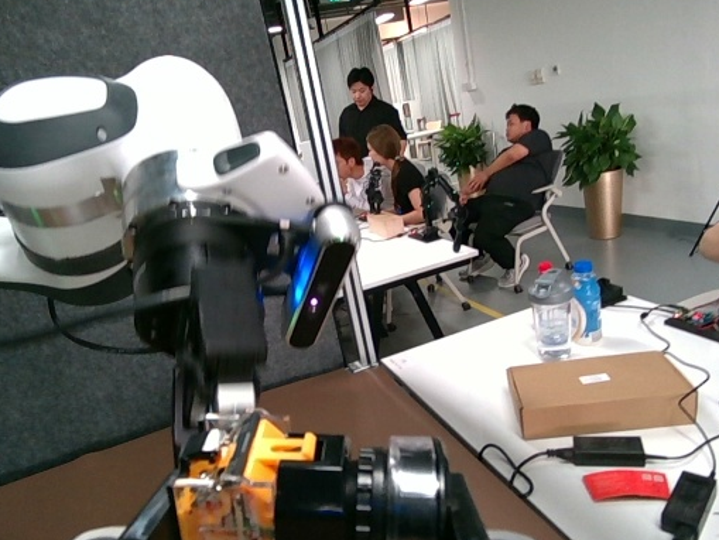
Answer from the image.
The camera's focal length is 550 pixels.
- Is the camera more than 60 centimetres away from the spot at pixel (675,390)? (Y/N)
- Y
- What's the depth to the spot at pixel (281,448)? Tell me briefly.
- Around 13.4 centimetres.
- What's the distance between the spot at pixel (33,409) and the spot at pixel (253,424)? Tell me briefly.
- Looks like 129.5 centimetres.
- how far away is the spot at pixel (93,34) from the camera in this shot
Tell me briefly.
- Close to 113.4 centimetres.
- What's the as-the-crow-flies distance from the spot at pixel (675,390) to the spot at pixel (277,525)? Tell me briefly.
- About 99.1 centimetres, straight-line.
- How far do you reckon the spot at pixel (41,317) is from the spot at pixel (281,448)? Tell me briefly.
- 123.7 centimetres or so.
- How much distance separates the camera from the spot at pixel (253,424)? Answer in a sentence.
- The camera is 14.0 centimetres from the spot at pixel (253,424).
